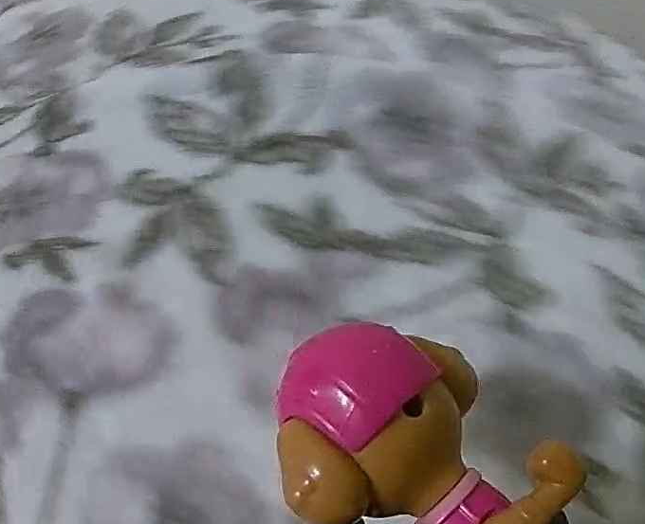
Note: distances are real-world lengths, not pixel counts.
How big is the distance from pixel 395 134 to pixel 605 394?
14.7cm

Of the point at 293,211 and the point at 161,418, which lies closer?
the point at 161,418

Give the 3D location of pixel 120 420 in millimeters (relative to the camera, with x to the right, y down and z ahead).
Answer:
(-67, 48, 178)

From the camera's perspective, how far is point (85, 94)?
0.854 feet

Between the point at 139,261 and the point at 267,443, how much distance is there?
3.32 inches

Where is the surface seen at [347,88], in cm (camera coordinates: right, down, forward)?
(0.9, -8.3, 27.1)

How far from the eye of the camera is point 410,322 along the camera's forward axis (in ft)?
0.688

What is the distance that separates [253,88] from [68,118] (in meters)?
0.088

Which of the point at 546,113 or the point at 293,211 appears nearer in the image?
the point at 293,211

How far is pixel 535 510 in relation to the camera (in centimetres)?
9.4

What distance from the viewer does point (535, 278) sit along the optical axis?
0.227m

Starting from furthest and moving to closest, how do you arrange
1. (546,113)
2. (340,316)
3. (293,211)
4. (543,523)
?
(546,113)
(293,211)
(340,316)
(543,523)

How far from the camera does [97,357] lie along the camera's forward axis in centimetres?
18.9

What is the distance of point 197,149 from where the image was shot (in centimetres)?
24.6

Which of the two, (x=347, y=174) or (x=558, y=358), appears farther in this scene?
(x=347, y=174)

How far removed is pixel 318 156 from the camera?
25.0 cm

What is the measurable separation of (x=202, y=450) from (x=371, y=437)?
0.093 metres

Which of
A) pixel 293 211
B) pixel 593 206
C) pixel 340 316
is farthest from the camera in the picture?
pixel 593 206

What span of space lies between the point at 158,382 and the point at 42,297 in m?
0.059

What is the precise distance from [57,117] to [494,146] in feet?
0.675

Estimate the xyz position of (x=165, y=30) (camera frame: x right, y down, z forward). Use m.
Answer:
(-0.088, -0.127, 0.293)

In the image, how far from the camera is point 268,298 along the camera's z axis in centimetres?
20.9

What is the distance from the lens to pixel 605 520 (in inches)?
6.81
